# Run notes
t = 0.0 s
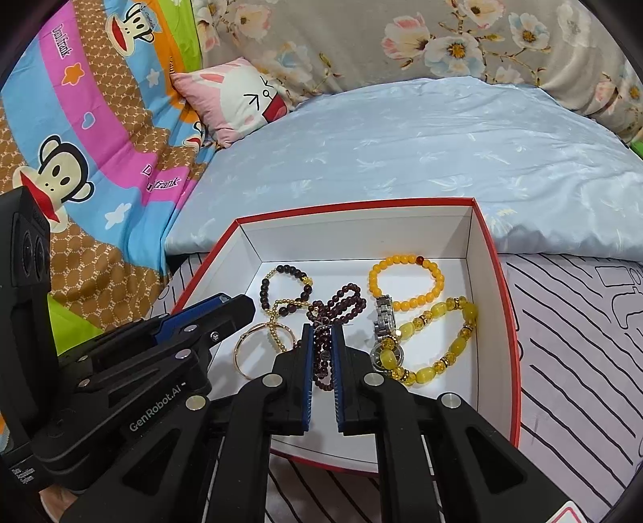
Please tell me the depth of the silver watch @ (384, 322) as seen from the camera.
Around 178 mm
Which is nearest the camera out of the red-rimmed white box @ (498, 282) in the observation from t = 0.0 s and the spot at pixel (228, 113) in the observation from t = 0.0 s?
The red-rimmed white box @ (498, 282) in the observation from t = 0.0 s
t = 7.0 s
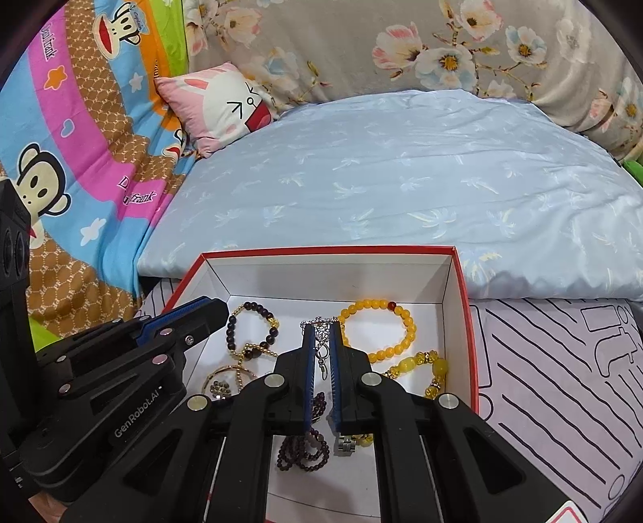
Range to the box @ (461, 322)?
Around 132 mm
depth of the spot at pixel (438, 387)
Around 151 mm
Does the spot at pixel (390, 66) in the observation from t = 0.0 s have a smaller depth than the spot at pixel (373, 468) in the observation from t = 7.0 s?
No
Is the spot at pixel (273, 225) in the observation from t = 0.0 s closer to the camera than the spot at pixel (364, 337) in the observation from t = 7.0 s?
No
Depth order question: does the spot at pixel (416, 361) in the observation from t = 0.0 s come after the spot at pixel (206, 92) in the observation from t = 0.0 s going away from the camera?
No
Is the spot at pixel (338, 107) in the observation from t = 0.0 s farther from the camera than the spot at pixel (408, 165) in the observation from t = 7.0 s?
Yes
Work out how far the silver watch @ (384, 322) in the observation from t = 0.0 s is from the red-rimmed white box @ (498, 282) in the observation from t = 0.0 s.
Around 89 mm
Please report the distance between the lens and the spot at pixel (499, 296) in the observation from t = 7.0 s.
Around 178 mm
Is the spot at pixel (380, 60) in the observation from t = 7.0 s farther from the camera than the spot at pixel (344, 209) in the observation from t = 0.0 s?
Yes
